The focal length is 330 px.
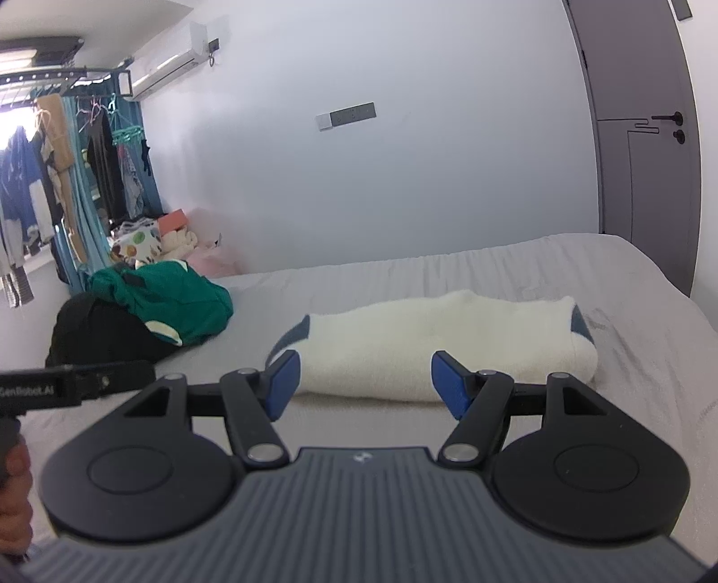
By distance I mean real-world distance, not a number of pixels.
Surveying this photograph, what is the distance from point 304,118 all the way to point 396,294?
148.0 centimetres

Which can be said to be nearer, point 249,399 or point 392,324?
point 249,399

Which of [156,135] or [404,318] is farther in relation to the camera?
[156,135]

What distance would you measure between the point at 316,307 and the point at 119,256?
58.24 inches

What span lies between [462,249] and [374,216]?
1.880ft

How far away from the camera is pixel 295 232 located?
80.96 inches

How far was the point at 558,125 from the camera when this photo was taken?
1552mm

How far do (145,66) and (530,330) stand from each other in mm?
2536

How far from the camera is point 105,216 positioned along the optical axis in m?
1.478

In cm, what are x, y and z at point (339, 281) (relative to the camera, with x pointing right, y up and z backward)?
(-6.7, -1.2, -92.9)

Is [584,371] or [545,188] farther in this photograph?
[545,188]

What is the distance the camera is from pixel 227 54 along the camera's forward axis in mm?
1633

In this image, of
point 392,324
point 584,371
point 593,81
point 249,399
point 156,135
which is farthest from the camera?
point 156,135

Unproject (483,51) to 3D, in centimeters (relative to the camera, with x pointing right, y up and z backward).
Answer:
(69.7, 130.6, -147.1)

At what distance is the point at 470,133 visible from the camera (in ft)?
5.492

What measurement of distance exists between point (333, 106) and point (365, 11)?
0.653 m

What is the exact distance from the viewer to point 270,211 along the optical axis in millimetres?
2030

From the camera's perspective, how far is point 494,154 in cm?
169.1

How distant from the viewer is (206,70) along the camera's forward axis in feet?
5.529

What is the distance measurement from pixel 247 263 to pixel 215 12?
1.834 meters

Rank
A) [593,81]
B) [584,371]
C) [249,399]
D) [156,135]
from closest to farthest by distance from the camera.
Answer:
[249,399] < [584,371] < [593,81] < [156,135]

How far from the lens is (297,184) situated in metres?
1.943

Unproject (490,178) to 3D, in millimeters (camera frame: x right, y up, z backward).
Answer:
(737, 576, -1745)
